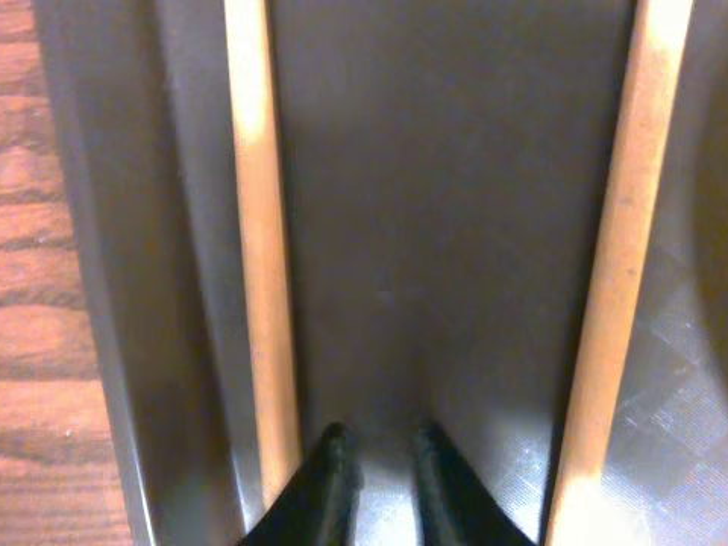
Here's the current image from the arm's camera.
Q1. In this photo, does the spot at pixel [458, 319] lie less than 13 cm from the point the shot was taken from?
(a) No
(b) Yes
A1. (b) Yes

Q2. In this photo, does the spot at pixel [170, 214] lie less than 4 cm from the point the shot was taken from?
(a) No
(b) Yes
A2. (a) No

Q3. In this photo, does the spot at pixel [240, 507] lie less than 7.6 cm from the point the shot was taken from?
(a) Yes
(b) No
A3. (b) No

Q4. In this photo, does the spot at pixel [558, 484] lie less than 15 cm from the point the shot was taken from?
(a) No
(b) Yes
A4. (b) Yes

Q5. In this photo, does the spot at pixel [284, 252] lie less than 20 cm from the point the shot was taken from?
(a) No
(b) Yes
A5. (b) Yes

